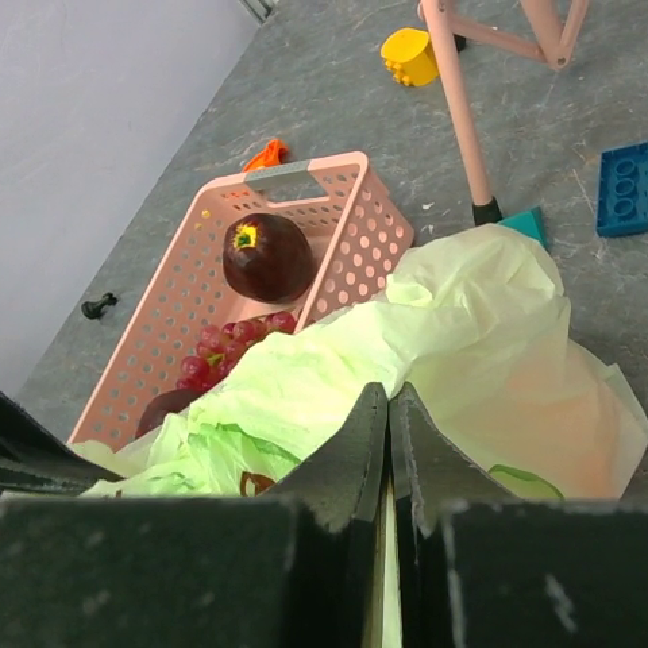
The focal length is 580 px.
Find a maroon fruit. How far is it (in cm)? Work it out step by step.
Location: (267, 258)
Edge pixels: (270, 213), (270, 304)
Apparent size = 304 - 213 = 91 px
True size ~ 7.4 cm
Depth = focal length * true size / apparent size = 580 * 7.4 / 91 = 47.2 cm
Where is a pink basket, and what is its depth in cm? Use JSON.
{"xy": [367, 230], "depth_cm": 40.9}
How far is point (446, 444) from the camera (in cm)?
9.9
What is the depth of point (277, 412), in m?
0.17
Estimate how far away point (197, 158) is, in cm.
76.8
